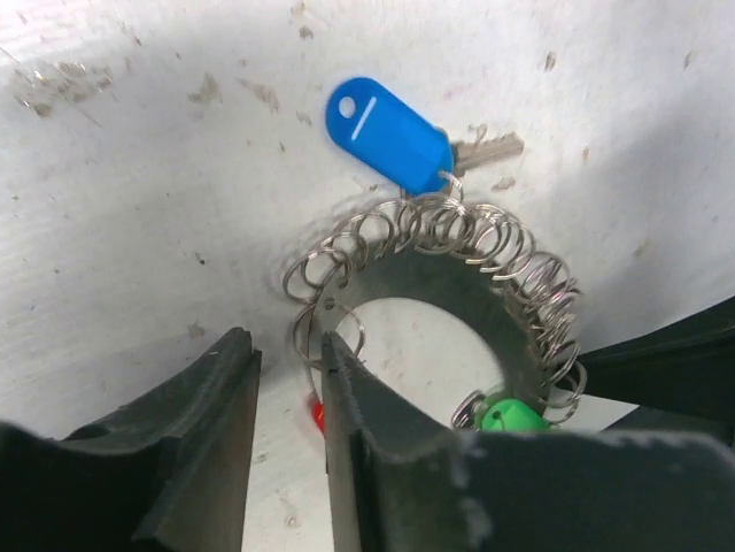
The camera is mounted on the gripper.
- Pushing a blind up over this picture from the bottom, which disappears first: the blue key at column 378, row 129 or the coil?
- the coil
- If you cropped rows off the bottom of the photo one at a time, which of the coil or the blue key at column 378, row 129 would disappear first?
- the coil
